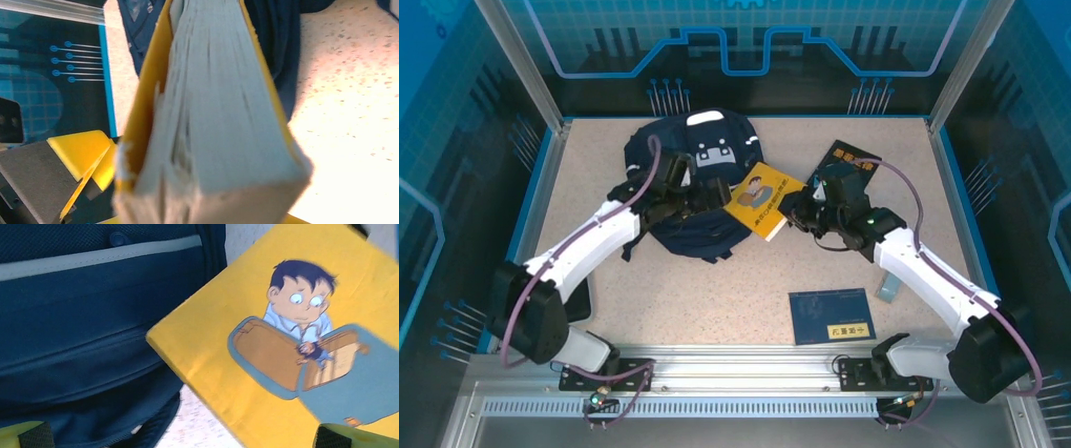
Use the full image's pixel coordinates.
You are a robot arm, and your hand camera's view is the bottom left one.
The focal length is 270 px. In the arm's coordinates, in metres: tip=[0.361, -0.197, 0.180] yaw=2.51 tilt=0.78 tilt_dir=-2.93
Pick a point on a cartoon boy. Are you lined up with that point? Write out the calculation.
Cartoon boy: pixel (298, 299)
Where the gripper would land if lowered straight down: (96, 398)
Offset right in the picture ≈ 0.100 m
Offset up in the picture ≈ 0.063 m
Picture right, in the arm's axes = (cos(yaw), sin(yaw)) = (cos(2.51), sin(2.51)) = (-0.807, 0.590)
Picture up, in the arm's axes = (-sin(yaw), cos(yaw)) = (-0.590, -0.807)
Move = offset right × picture right + offset up × picture up = 0.100 × (-0.807, 0.590) + 0.063 × (-0.590, -0.807) = (-0.118, 0.008) m
Target = tip + move = (0.361, -0.197) + (-0.118, 0.008) = (0.243, -0.189) m
Length of the move = √((-0.118)² + 0.008²) = 0.118 m
Lined up (within 0.02 m)? 0.118 ≥ 0.02, so no
